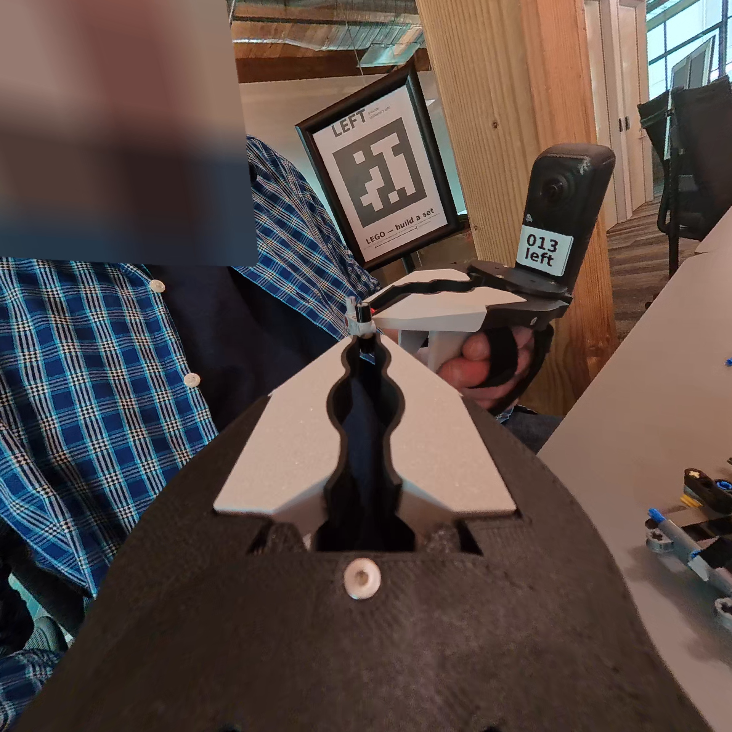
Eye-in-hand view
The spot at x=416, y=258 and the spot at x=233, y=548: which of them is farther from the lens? the spot at x=416, y=258
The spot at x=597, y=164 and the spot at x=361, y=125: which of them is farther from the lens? the spot at x=361, y=125
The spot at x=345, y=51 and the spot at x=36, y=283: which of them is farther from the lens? the spot at x=345, y=51
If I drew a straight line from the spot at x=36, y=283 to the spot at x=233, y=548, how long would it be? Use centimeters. 25.5 cm
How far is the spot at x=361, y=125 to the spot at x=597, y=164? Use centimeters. 57.2 cm
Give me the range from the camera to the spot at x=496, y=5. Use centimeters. 43.5 cm
